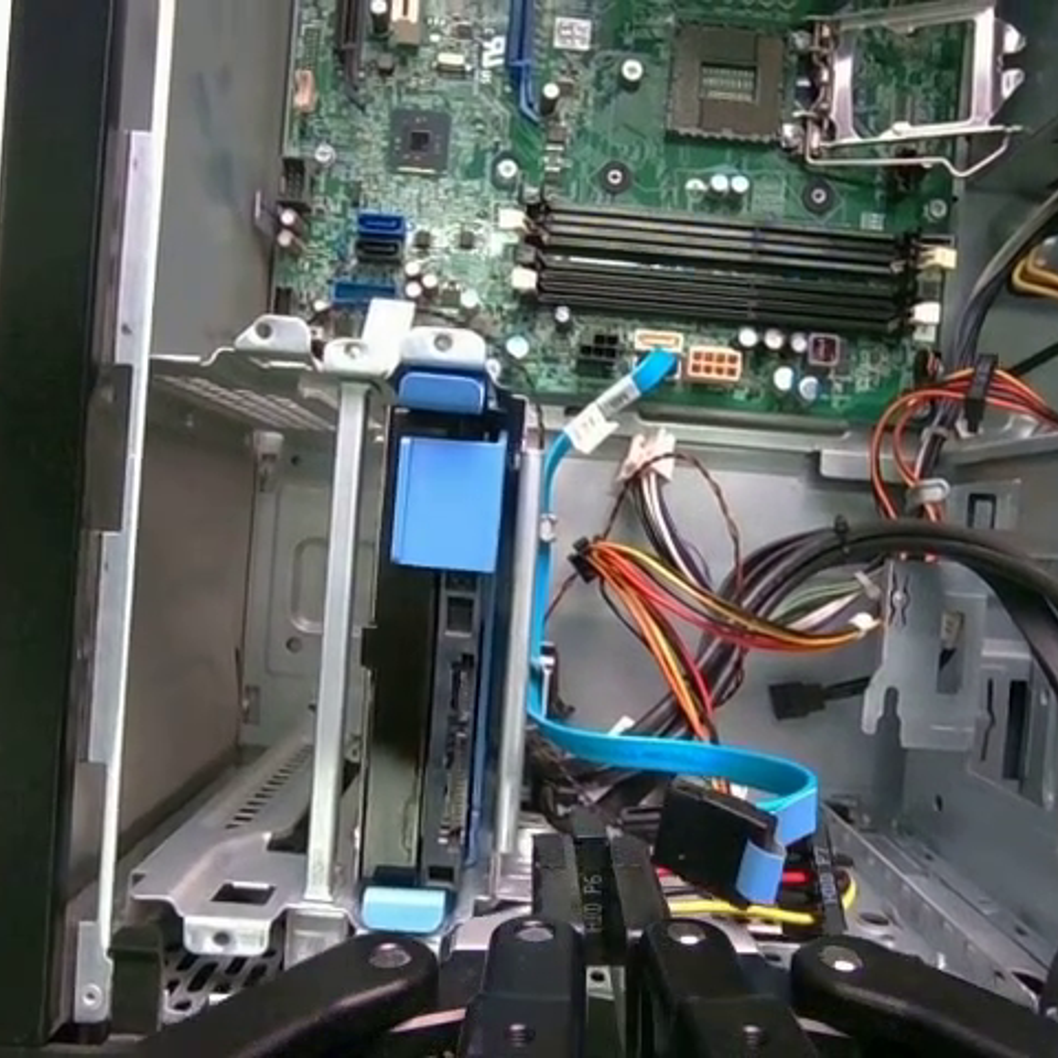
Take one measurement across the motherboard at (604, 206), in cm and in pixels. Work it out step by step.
Real span ≈ 24.4 cm
Opposite edges: (277, 201), (952, 213)
Span in the image = √((952 − 277)² + (213 − 201)²) = 675 px
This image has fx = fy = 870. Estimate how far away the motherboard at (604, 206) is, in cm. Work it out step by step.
Depth = focal length × real span / span in the image = 870 × 24.4 / 675 = 31.4 cm
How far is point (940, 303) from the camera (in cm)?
30.5
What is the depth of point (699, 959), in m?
0.10
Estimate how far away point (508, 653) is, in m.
0.19
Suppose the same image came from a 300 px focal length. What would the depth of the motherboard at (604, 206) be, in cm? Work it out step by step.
Depth = focal length × real span / span in the image = 300 × 24.4 / 675 = 10.8 cm
